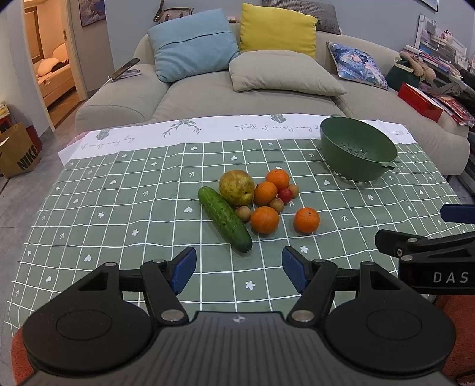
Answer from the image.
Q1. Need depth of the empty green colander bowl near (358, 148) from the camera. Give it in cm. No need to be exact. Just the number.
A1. 53

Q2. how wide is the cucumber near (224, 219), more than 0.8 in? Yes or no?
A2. Yes

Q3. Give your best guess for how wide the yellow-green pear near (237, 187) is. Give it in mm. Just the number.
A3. 61

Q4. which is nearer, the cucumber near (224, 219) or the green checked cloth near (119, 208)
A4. cucumber

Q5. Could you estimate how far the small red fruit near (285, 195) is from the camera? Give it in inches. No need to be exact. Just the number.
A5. 16

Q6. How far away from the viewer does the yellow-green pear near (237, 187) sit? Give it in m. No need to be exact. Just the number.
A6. 0.36

